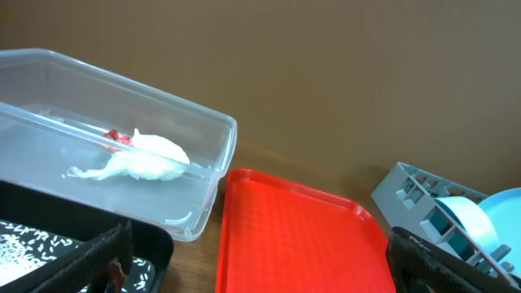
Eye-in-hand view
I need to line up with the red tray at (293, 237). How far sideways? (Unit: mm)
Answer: right 49
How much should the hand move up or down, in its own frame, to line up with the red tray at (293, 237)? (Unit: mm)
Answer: down 223
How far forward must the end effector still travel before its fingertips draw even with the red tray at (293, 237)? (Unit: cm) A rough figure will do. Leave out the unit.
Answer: 23
